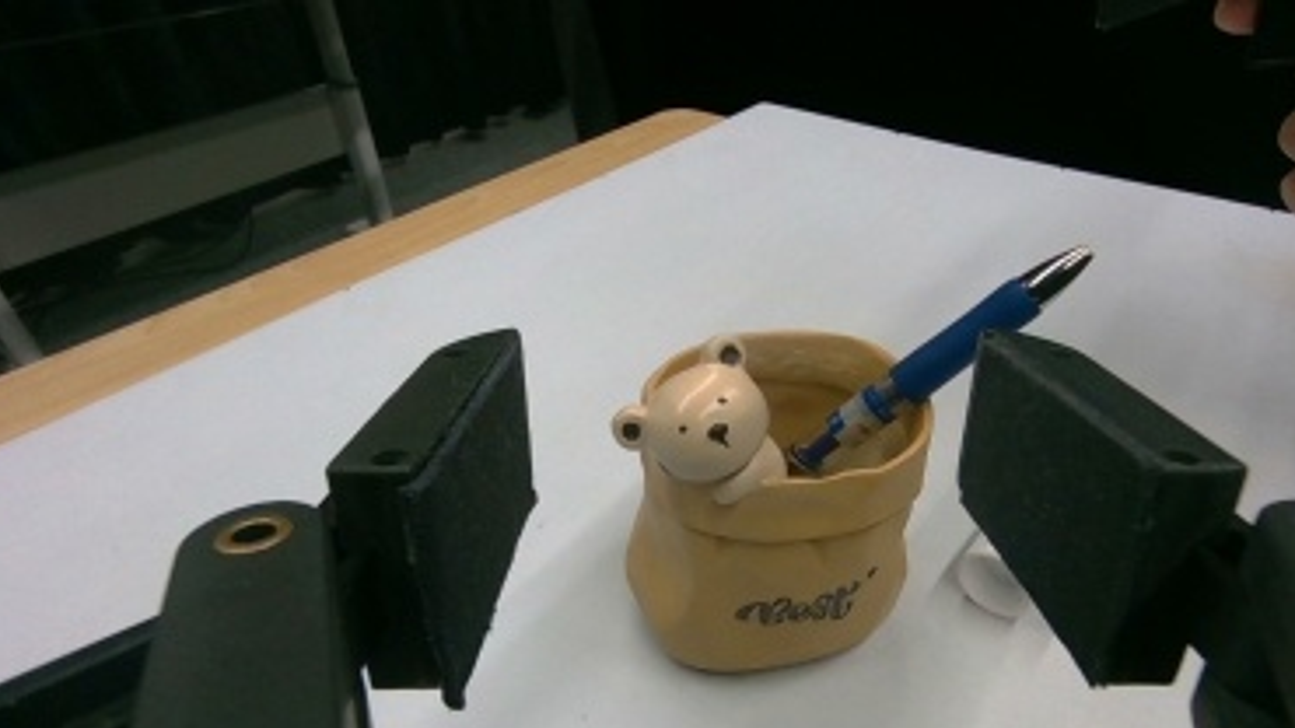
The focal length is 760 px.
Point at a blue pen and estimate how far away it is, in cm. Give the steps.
Location: (1013, 306)
Endpoints: (798, 466), (1087, 249)
Span in pixels = √((1087 − 798)² + (466 − 249)²) = 361 px
Real span ≈ 9.1 cm
Distance from the camera = focal length × real span / span in pixels = 760 × 9.1 / 361 = 19.2 cm
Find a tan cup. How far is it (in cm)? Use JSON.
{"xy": [764, 575], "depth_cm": 19.8}
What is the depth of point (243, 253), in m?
1.87
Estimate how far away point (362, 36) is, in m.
2.04
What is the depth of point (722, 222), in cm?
46.9
